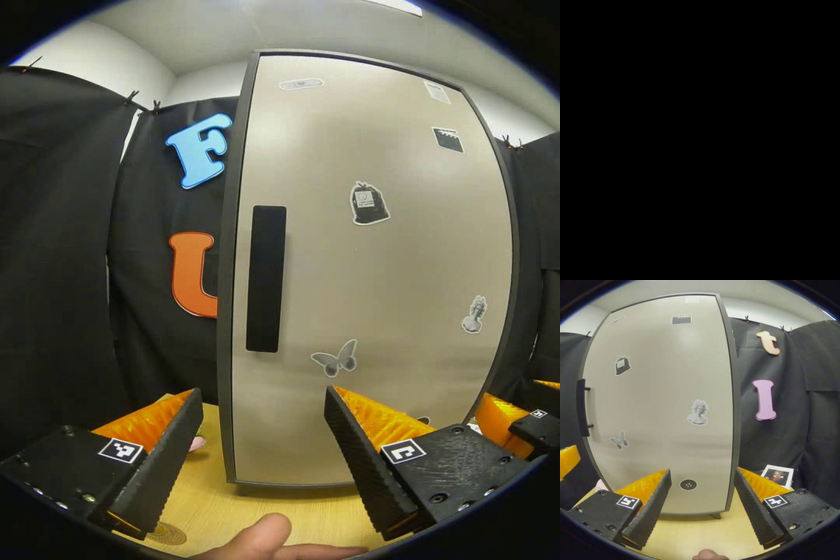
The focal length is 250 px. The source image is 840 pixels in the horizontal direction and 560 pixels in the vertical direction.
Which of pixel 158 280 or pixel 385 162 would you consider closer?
pixel 385 162

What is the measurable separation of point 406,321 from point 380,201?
141 mm

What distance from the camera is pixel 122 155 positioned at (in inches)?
28.62

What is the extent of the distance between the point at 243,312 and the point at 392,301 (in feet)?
0.497

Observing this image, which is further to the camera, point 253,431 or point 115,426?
point 253,431

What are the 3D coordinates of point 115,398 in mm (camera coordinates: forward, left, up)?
(710, 653, -537)

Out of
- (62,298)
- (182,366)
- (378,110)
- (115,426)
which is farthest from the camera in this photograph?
(182,366)

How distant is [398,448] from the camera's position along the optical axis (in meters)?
0.063

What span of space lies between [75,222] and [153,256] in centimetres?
33.0

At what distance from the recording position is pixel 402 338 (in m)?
0.227

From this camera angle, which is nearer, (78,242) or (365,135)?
(365,135)

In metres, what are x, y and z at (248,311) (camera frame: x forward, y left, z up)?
(0.241, 0.032, -0.037)

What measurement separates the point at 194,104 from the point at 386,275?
1114 millimetres

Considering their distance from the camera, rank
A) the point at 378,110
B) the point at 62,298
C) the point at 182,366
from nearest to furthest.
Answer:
the point at 378,110 < the point at 62,298 < the point at 182,366

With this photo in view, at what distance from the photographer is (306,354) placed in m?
0.242

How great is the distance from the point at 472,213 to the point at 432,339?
16.9 cm

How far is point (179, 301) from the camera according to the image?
0.774 meters

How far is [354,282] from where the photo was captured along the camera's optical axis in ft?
0.761

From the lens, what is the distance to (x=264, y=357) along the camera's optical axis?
246mm

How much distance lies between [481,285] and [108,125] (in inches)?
47.27

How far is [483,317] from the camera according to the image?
0.696 ft

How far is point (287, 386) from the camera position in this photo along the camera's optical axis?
246mm

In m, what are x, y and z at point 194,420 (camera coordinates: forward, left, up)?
(0.113, 0.048, -0.091)
